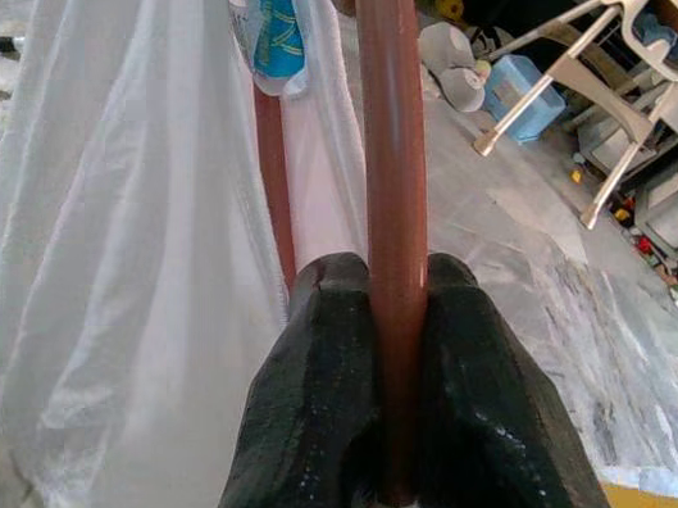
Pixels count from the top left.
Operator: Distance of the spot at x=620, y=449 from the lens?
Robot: About 1338 mm.
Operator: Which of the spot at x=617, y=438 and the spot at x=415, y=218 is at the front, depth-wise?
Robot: The spot at x=415, y=218.
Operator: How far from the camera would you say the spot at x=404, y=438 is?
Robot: About 71 mm.
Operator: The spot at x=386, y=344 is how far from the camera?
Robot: About 69 mm.
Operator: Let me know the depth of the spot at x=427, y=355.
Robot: About 66 mm.
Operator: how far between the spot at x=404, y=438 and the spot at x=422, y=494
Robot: About 8 mm.
